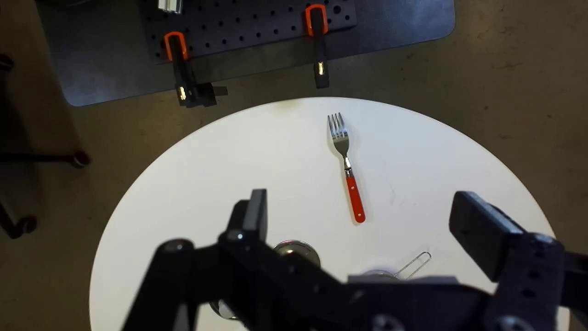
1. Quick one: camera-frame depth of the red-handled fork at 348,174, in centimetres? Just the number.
56.7
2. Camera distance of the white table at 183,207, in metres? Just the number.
0.610
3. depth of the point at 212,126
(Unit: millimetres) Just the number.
585
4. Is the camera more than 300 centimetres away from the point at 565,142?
Nope.
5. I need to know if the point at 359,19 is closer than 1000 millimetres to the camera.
Yep.
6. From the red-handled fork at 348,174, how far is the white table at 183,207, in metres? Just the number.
0.301
